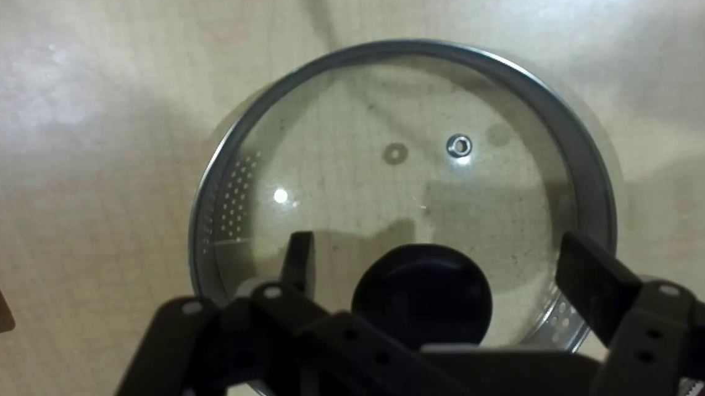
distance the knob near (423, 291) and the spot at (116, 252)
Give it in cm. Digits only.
17.3
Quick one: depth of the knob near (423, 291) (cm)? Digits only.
16.6
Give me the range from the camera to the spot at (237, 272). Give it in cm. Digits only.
25.0
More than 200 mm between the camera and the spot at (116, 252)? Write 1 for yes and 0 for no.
1
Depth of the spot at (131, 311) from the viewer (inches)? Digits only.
10.1
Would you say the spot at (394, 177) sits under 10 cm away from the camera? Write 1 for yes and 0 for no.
0
